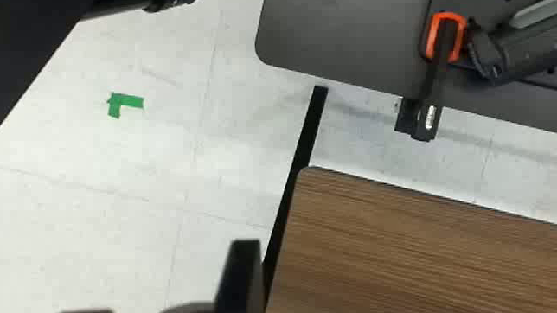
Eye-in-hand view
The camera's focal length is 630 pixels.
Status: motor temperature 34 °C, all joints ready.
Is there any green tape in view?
Yes, on the floor.
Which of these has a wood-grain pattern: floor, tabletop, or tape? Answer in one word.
Tabletop
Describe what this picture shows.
A view looking down at a pale tiled floor, with a wood-grain surface at the lower right, a dark grey panel above it holding a black and orange object, and dark blurry shapes at the left and bottom.
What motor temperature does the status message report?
The motor temperature is 34 °C.
Of the two, the point located at 9,43 and the spot at pixel 540,103, which one is farther back? Tell me briefly.
The spot at pixel 540,103 is further away.
The spot at pixel 444,3: more than 1 metre from the lens or not?
No
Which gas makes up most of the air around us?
Nitrogen
